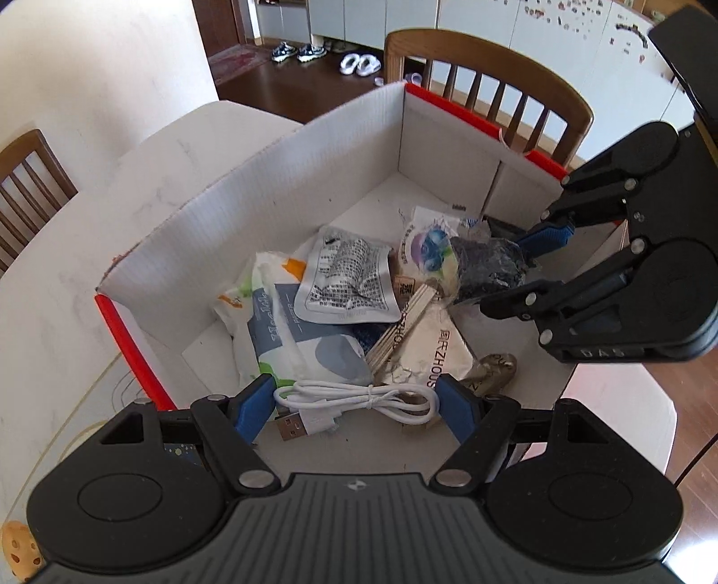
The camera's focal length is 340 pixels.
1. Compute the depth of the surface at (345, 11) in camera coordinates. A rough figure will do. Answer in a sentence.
The surface at (345, 11) sits about 153 cm away.
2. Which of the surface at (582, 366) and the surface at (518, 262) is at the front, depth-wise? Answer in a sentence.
It looks like the surface at (518, 262) is nearer.
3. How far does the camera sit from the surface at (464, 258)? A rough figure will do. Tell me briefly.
19 cm or so.
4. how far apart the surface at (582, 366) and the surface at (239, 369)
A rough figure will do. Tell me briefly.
Straight line: 28 cm.
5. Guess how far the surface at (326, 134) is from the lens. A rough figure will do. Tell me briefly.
22 cm.
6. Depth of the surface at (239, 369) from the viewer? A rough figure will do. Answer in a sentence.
I'd say 22 cm.
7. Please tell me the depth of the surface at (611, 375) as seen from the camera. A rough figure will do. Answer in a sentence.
That's 23 cm.
